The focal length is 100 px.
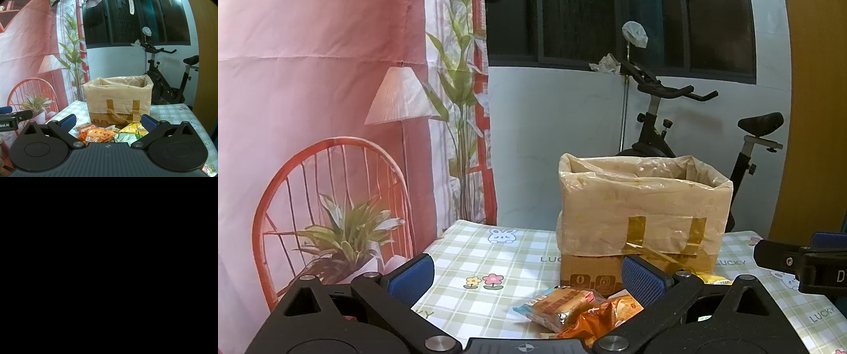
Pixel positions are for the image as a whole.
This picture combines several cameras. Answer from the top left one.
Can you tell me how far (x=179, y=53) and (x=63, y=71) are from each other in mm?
1472

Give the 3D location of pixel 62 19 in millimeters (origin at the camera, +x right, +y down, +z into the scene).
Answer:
(-396, -617, 662)

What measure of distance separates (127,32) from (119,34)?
19.1 cm

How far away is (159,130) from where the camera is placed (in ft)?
0.229

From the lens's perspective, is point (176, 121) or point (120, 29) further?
point (120, 29)

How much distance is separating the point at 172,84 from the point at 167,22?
3.457 ft

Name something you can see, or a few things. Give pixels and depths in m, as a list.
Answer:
- yellow bag [134,128]: 0.359 m
- green bag [125,137]: 0.316 m
- orange biscuit pack [100,135]: 0.324 m
- exercise bike [161,79]: 1.282 m
- tan plastic bag [118,98]: 0.409 m

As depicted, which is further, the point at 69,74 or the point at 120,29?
the point at 120,29

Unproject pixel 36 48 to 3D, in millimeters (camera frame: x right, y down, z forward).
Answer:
(-471, -275, 509)

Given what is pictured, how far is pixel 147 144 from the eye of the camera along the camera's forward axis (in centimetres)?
5.5

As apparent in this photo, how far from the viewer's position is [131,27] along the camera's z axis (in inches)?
65.28

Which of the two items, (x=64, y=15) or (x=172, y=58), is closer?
(x=64, y=15)

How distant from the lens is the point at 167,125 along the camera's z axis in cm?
7.6

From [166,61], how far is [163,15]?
0.854 m

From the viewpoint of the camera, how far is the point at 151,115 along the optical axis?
0.536 meters

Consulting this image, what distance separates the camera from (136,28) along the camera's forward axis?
66.57 inches

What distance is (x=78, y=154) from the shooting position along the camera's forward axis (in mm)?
46

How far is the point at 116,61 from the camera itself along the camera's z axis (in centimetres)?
153.0
